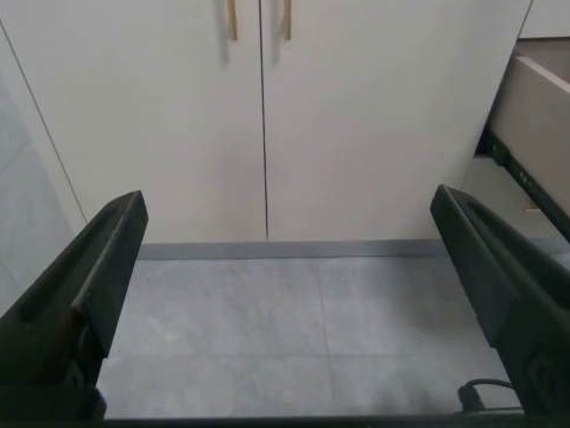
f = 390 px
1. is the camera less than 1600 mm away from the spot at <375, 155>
Yes
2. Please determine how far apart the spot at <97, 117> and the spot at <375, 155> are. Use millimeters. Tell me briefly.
As the crow flies, the spot at <97, 117> to the spot at <375, 155> is 520 mm.
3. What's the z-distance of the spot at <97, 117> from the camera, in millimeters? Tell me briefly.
Measured from the camera, the spot at <97, 117> is 671 mm away.
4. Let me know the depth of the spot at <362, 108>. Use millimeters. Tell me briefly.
Looking through the camera, the spot at <362, 108> is about 697 mm away.
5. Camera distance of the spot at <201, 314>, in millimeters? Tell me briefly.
Along the camera's viewing axis, the spot at <201, 314> is 882 mm out.
